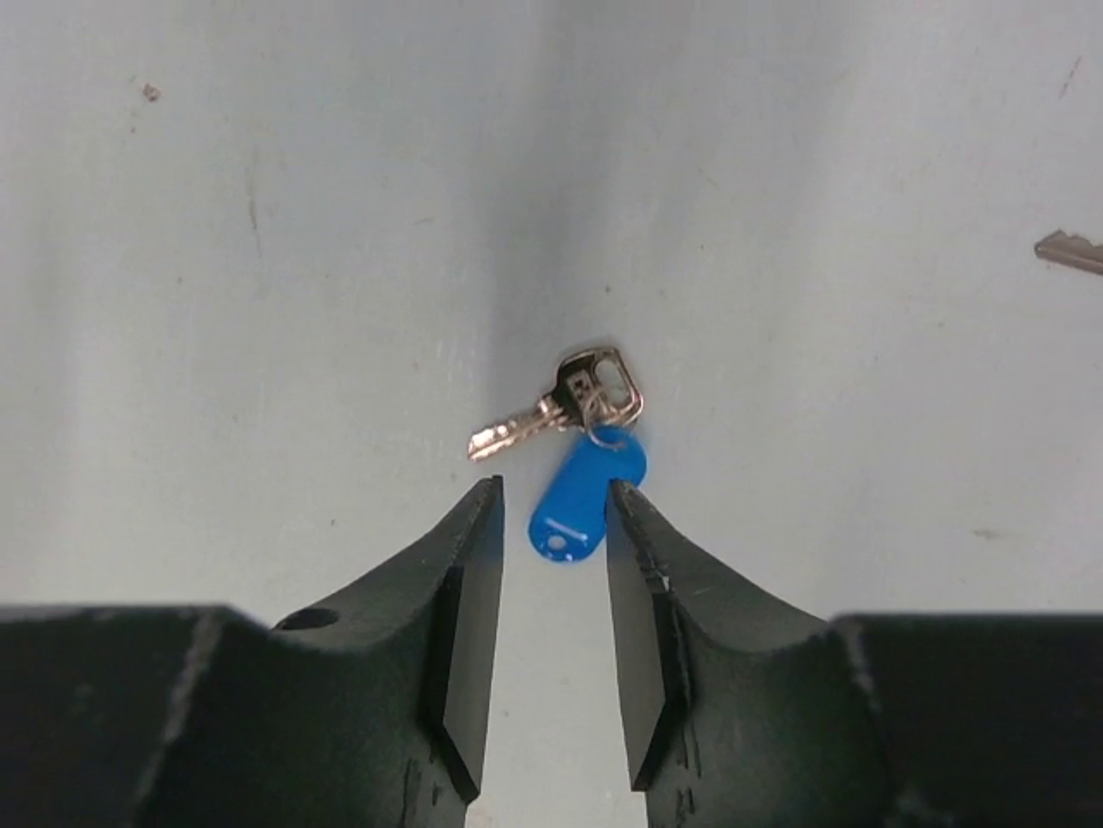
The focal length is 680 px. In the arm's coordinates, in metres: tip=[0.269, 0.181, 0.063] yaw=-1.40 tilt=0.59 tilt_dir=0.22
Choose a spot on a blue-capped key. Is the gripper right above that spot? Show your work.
Blue-capped key: pixel (569, 518)
Going straight down, the gripper lands at: (561, 428)
Offset right in the image ≈ 0.002 m
Offset up in the image ≈ -0.027 m
Image right, in the arm's axes = (cos(yaw), sin(yaw)) = (cos(-1.40), sin(-1.40)) = (0.170, -0.985)
Image up, in the arm's axes = (-sin(yaw), cos(yaw)) = (0.985, 0.170)
Move = offset right · image right + offset up · image up = 0.002 · (0.170, -0.985) + (-0.027) · (0.985, 0.170) = (-0.026, -0.007) m
Goal = tip + move = (0.269, 0.181) + (-0.026, -0.007) = (0.243, 0.174) m
Length of the move = √((-0.026)² + (-0.007)²) = 0.027 m
Lined up (within 0.02 m)? 0.027 ≥ 0.02, so no
